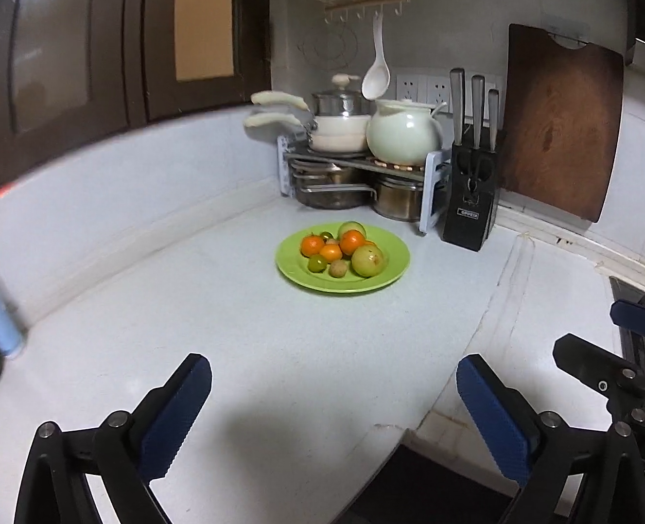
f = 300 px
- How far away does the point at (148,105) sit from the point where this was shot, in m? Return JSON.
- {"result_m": 0.499}
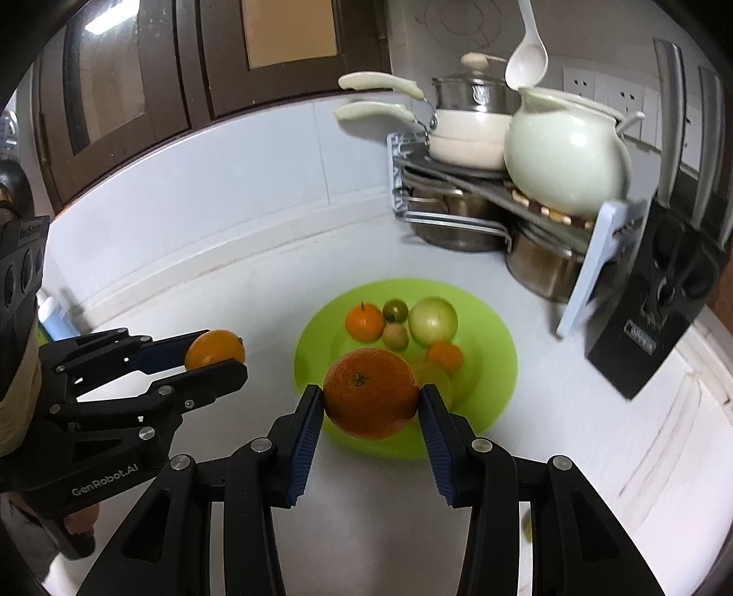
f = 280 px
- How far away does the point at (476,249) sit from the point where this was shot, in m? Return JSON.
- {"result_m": 0.415}
